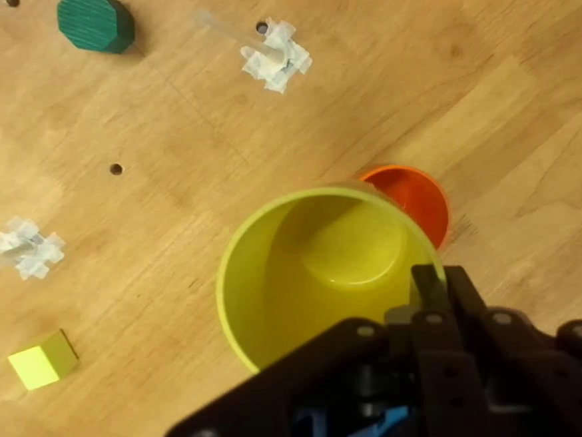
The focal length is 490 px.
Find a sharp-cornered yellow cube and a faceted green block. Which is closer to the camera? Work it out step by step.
Sharp-cornered yellow cube: at (44, 361), depth ~ 40.0 cm
Faceted green block: at (94, 24), depth ~ 32.3 cm
Compare the depths: 32.3 < 40.0
Closer to the camera: faceted green block
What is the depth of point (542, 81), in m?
0.400
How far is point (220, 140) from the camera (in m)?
0.390
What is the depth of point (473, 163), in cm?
41.5
